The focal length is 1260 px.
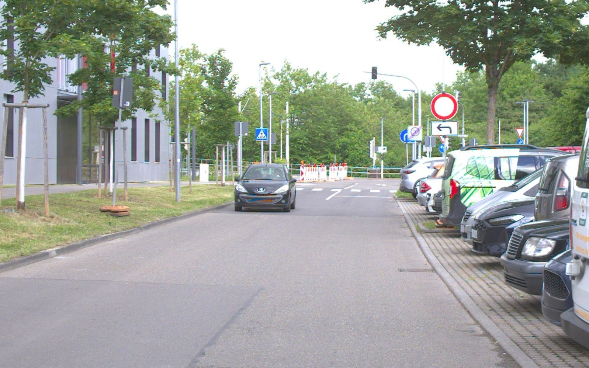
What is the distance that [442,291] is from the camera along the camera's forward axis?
15656mm

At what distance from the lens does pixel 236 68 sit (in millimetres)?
57953

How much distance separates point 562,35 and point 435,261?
862 cm

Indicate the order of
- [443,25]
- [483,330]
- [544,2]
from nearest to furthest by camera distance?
1. [483,330]
2. [544,2]
3. [443,25]

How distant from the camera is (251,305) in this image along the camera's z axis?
44.7 feet

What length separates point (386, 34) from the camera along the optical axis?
28.5 meters

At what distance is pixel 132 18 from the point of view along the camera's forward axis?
23.5m

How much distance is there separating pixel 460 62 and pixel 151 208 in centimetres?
870

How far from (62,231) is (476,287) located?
8.32m

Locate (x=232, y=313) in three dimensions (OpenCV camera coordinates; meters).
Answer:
(-0.63, 1.30, 12.71)

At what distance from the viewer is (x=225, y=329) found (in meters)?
11.6

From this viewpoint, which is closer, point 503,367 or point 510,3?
point 503,367

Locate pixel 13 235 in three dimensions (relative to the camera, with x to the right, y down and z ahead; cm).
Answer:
(-433, 79, 1950)

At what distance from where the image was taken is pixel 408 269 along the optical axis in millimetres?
18797

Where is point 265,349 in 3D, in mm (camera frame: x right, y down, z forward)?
(-245, 1378, 10593)

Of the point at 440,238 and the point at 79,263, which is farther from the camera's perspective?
the point at 440,238

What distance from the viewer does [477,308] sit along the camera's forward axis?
1368cm

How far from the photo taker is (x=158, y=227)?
26.2 meters

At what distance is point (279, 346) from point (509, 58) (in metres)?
19.1

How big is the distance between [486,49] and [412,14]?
1.83 meters

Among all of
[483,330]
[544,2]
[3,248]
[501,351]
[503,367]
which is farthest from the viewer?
[544,2]

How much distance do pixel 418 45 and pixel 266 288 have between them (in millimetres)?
13870
